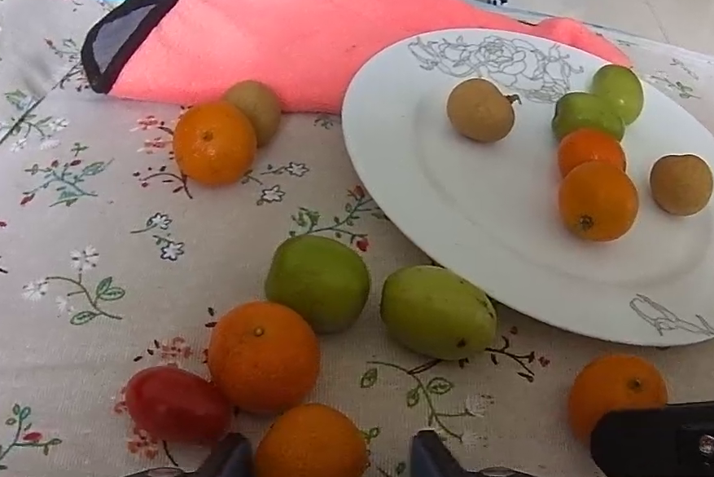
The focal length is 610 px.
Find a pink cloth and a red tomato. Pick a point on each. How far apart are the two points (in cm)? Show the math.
Pink cloth: at (270, 46), depth ≈ 26.7 cm
Red tomato: at (178, 406), depth ≈ 16.1 cm
Offset in the image plane ≈ 14.9 cm
Depth offset = 26.7 - 16.1 = 10.6 cm
Straight-line distance = √(offset in the image plane² + depth offset²) = √(14.9² + 10.6²) = 18.3 cm
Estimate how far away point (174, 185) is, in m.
0.236
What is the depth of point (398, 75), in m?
0.270
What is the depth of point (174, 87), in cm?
25.5
